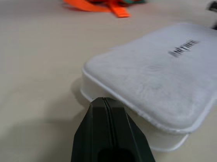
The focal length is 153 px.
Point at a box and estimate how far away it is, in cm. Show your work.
Pixel: (151, 77)
Edges: (116, 47), (211, 107)
Apparent span = sqrt((211 - 116)^2 + (107 - 47)^2) = 112 px
Actual span: about 8.3 cm
Depth = focal length * actual span / apparent span = 153 * 8.3 / 112 = 11.3 cm
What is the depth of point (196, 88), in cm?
10.3
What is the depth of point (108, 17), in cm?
28.4
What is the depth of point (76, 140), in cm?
6.5
